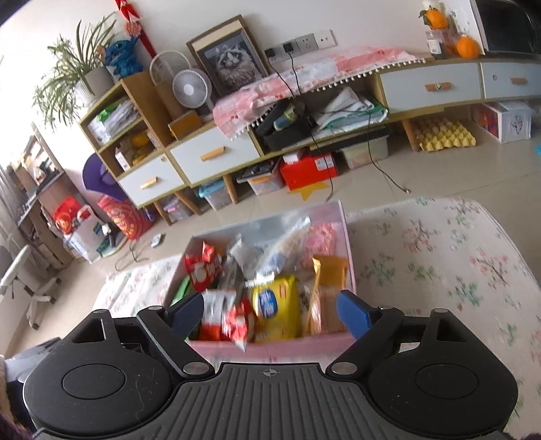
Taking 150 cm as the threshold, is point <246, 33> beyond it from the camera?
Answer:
Nope.
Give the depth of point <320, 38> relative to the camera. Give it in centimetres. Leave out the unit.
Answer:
85.9
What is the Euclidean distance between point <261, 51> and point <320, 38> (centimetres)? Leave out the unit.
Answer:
27.5
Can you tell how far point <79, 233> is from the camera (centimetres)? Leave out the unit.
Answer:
140.6
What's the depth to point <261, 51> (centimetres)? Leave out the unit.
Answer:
91.7
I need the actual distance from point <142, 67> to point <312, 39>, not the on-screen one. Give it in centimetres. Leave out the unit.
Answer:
82.7
